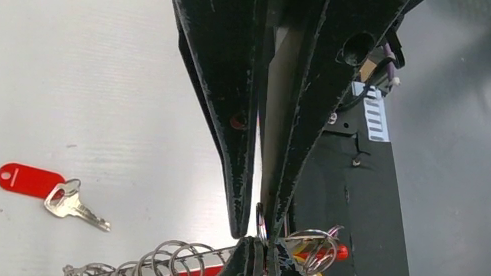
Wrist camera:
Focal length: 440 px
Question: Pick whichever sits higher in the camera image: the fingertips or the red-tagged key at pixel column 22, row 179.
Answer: The red-tagged key at pixel column 22, row 179.

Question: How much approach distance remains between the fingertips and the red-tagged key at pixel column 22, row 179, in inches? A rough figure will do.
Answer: Approx. 5 in.

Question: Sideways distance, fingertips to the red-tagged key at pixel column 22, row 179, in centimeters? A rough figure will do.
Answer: Left: 19 cm.

